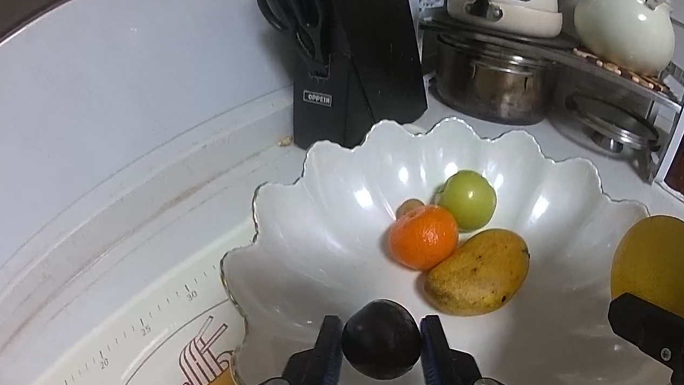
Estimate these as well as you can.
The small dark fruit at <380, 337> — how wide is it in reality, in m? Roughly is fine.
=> 0.03m
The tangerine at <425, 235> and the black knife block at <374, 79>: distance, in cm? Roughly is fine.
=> 19cm
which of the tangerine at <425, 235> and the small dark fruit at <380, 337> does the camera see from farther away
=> The tangerine
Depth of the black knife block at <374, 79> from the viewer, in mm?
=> 314mm
